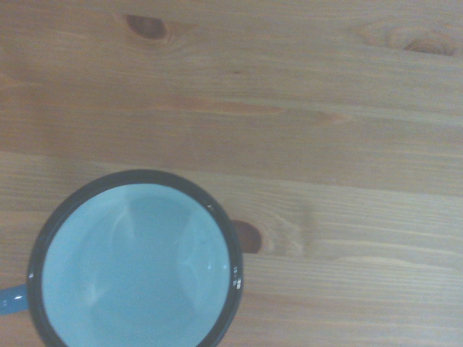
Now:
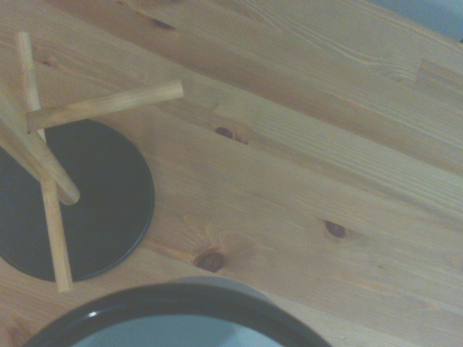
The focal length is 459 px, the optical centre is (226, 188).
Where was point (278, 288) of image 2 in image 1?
[59, 143]
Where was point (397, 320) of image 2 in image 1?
[281, 152]
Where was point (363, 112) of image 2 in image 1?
out of view
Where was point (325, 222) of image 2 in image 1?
[127, 18]
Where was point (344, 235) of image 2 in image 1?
[163, 33]
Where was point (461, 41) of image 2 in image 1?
out of view
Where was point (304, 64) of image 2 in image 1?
out of view
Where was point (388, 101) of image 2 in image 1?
out of view
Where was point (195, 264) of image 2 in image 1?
out of view
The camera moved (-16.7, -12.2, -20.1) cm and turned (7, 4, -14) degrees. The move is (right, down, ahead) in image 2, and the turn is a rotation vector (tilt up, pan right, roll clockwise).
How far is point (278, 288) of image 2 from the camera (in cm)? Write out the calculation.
Match in image 1: (59, 143)
Lens distortion: small
Without the rotation = (59, 143) rotated by (-7, -4, 14) degrees = (33, 155)
Shift in x = 33 - 278 = -245 px
Pixels from centre = 33 - 226 = -193 px
Depth = (focal length * move right - pixels from centre * move ahead) / shift = (459 * (-16.7) - (-193) * (-20.1)) / (-245) = (-7665.3 - 3879.3) / (-245) = -11544.6 / (-245) = 47.1 cm
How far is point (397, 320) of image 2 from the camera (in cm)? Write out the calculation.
Match in image 1: (281, 152)
Lens distortion: small
Without the rotation = (281, 152) rotated by (-7, -4, 14) degrees = (249, 218)
Shift in x = 249 - 397 = -148 px
Pixels from centre = 249 - 226 = 23 px
Depth = (focal length * move right - pixels from centre * move ahead) / shift = (459 * (-16.7) - 23 * (-20.1)) / (-148) = (-7665.3 - (-462.3)) / (-148) = -7203 / (-148) = 48.7 cm
